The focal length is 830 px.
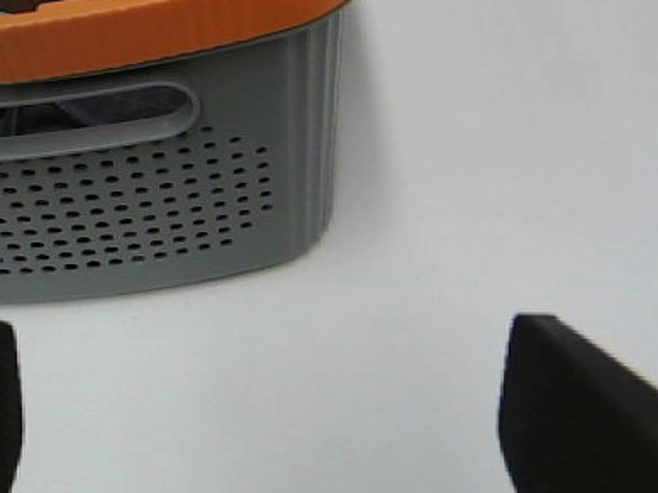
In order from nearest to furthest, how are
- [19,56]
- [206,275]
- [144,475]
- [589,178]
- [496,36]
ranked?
[19,56] → [144,475] → [206,275] → [589,178] → [496,36]

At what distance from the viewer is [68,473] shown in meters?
0.365

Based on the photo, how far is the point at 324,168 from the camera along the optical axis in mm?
382

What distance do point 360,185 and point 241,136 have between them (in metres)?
0.139

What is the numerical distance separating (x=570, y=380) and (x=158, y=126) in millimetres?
231

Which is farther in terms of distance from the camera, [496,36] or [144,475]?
[496,36]

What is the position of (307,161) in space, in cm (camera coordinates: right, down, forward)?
(-0.9, -3.6, 36.0)

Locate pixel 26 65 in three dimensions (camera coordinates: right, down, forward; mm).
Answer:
(-97, -58, 258)

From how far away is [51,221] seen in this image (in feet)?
1.134

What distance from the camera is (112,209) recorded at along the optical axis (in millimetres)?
345

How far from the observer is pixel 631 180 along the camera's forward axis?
45.7 centimetres

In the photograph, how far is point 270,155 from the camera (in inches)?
13.45

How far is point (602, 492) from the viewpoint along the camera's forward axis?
0.322ft

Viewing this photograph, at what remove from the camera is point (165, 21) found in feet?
0.849

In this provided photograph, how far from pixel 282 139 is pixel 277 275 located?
0.338ft

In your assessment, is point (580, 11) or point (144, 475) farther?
point (580, 11)

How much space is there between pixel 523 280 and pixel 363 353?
0.288ft

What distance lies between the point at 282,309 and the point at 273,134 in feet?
0.358

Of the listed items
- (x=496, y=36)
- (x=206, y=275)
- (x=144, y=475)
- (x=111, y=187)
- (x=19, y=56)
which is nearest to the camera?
(x=19, y=56)

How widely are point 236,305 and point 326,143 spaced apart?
97 mm

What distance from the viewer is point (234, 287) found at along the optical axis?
16.44 inches

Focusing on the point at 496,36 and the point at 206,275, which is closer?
the point at 206,275

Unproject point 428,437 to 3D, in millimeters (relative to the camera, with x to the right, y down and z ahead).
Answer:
(42, 81, 377)
